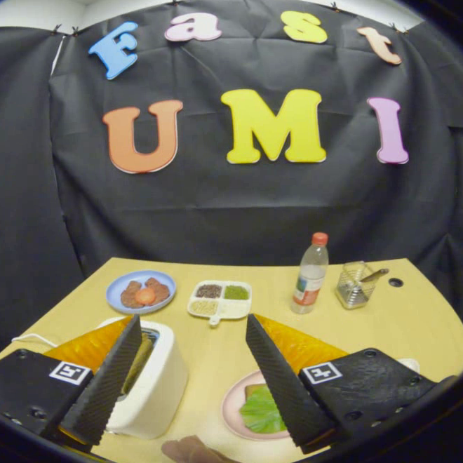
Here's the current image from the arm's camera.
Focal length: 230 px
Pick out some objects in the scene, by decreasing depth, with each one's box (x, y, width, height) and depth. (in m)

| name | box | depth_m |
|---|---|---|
| orange letter U | [102, 100, 80, 74] | 0.803 |
| yellow letter M | [221, 89, 105, 74] | 0.679 |
| blue plate | [106, 270, 70, 45] | 0.597 |
| brown meat piece | [121, 281, 22, 28] | 0.568 |
| white divided dish | [187, 281, 66, 46] | 0.519 |
| plastic bottle | [290, 232, 38, 82] | 0.429 |

